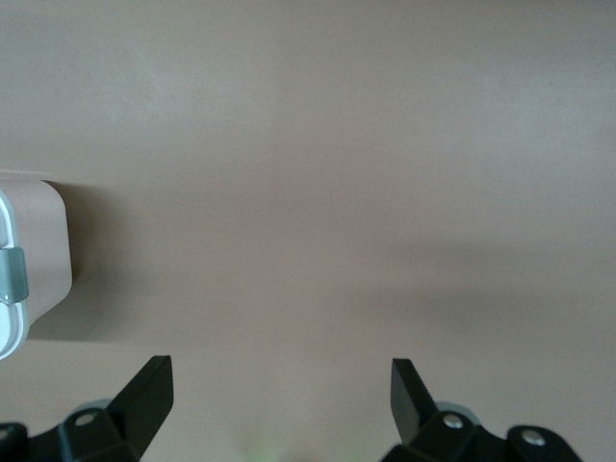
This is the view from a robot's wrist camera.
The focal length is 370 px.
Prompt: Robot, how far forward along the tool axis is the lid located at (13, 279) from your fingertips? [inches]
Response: Close to 10.3 inches.

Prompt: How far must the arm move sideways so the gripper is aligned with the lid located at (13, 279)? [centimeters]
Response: 32.7 centimeters to the left, approximately.

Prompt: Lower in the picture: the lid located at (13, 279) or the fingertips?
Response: In the picture, the fingertips appear lower than the lid located at (13, 279).

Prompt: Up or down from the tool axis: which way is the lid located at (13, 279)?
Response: Go down.

